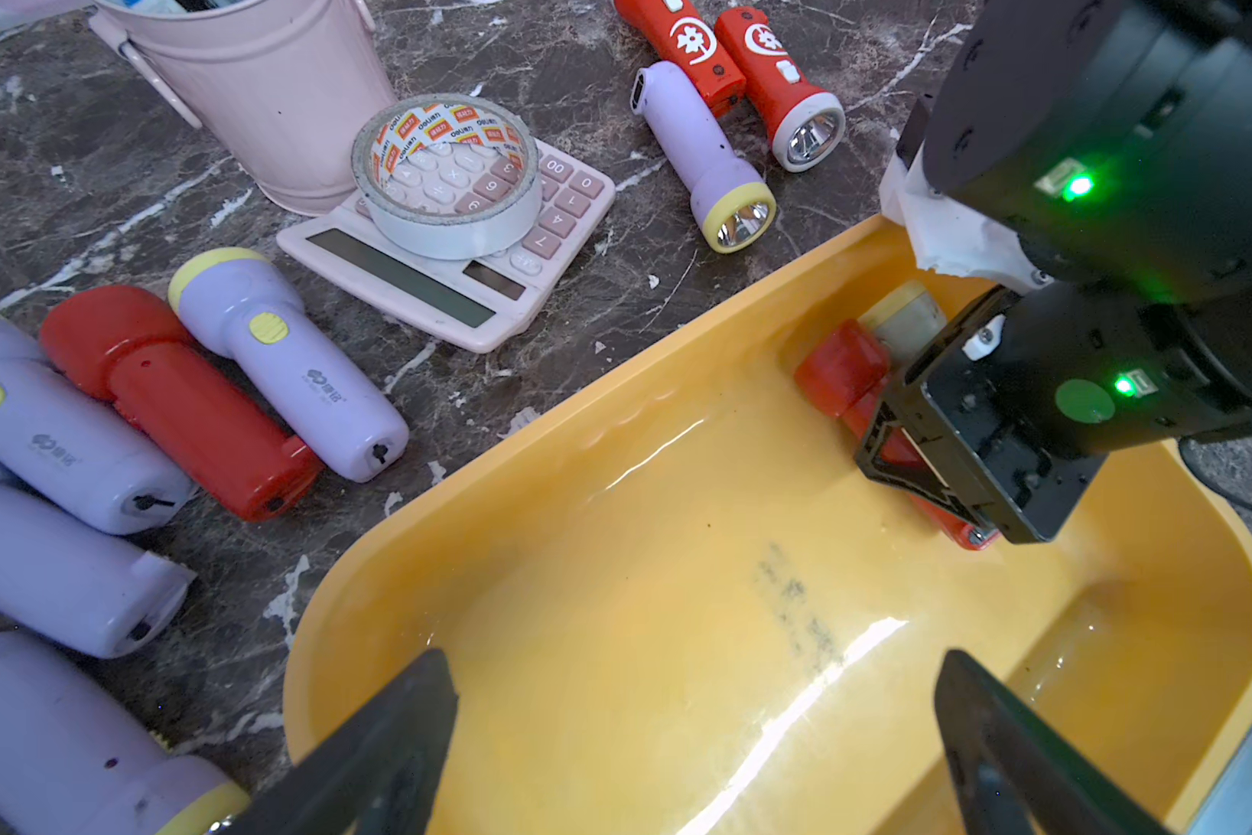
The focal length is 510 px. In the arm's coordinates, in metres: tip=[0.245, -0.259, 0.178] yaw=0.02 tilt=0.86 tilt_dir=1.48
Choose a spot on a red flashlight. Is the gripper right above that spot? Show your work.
Red flashlight: at (115, 339)
Where the gripper would land: (649, 632)
Gap right in the picture: about -0.242 m
Gap up in the picture: about 0.114 m
Picture right, in the arm's axes = (cos(yaw), sin(yaw)) = (cos(0.02), sin(0.02)) = (1.000, 0.020)
Picture up, in the arm's axes = (-sin(yaw), cos(yaw)) = (-0.020, 1.000)
Move = gap right * picture right + gap up * picture up = -0.242 * (1.000, 0.020) + 0.114 * (-0.020, 1.000) = (-0.244, 0.109) m
New position = tip + move = (0.245, -0.259) + (-0.244, 0.109) = (0.001, -0.150) m
Length of the move = sqrt((-0.244)^2 + 0.109^2) = 0.267 m
Lined up (within 0.02 m)? 0.267 >= 0.02, so no
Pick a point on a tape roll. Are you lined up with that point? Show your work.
Tape roll: at (430, 122)
Where the gripper would land: (649, 632)
Gap right in the picture: about -0.134 m
Gap up in the picture: about 0.249 m
Picture right, in the arm's axes = (cos(yaw), sin(yaw)) = (cos(0.02), sin(0.02)) = (1.000, 0.020)
Picture up, in the arm's axes = (-sin(yaw), cos(yaw)) = (-0.020, 1.000)
Move = gap right * picture right + gap up * picture up = -0.134 * (1.000, 0.020) + 0.249 * (-0.020, 1.000) = (-0.139, 0.246) m
New position = tip + move = (0.245, -0.259) + (-0.139, 0.246) = (0.106, -0.013) m
Length of the move = sqrt((-0.139)^2 + 0.246^2) = 0.283 m
Lined up (within 0.02 m)? 0.283 >= 0.02, so no
